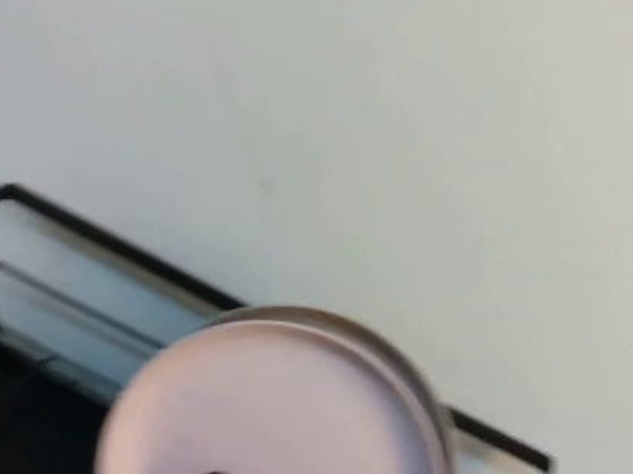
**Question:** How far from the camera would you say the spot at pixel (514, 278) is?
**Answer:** approximately 563 mm

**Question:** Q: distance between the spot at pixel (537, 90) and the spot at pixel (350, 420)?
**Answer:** approximately 214 mm

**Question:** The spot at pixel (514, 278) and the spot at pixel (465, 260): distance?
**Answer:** approximately 31 mm

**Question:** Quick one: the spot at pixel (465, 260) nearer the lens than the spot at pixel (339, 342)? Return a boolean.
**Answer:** false

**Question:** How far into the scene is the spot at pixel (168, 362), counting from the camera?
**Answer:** approximately 503 mm

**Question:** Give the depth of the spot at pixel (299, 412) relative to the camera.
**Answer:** approximately 498 mm

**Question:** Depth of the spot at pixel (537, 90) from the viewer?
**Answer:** approximately 532 mm

